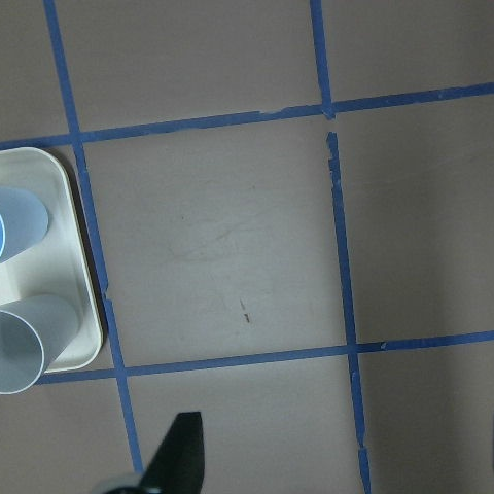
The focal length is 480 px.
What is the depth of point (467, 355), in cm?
49.7
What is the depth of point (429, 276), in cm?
47.8
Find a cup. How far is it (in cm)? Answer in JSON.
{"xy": [25, 349], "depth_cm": 46.1}
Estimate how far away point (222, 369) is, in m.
0.502
